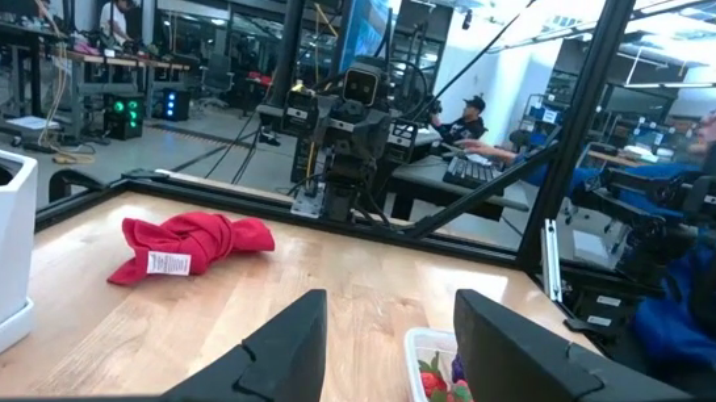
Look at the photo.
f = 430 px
Quick one: fingertip distance to the red cloth at <199, 234>? Around 44.7 centimeters to the red cloth at <199, 234>.
